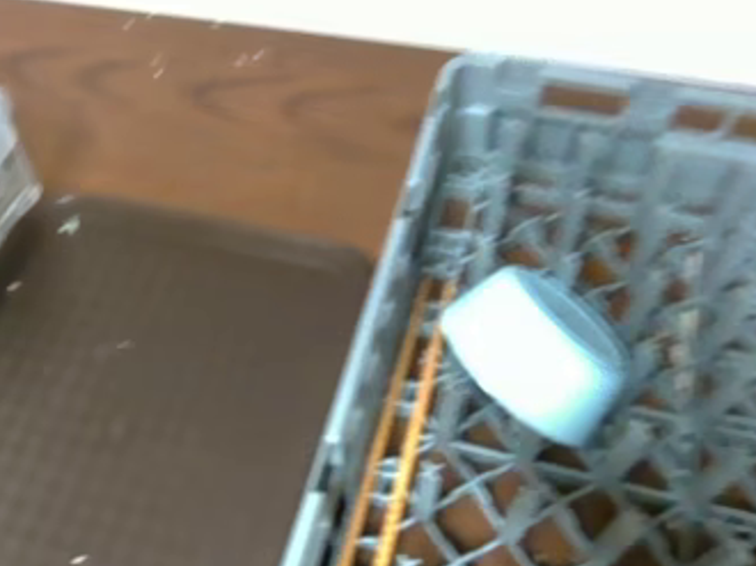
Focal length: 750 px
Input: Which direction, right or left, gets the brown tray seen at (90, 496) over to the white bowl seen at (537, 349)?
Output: right
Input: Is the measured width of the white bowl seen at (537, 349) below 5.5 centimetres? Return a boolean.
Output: false
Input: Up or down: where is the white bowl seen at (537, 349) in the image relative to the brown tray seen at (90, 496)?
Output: up
